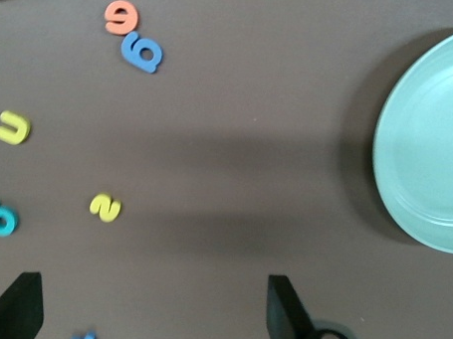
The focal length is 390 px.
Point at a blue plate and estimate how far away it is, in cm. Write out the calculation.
Position in the image: (436, 139)
Opposite edges: (436, 46), (436, 248)
Apparent span = 248 - 46 = 202 px
Real span ≈ 17.6 cm
Depth = focal length · real span / apparent span = 390 · 17.6 / 202 = 34.0 cm
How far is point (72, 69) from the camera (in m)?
0.32
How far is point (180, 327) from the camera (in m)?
0.37
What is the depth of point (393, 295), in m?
0.37
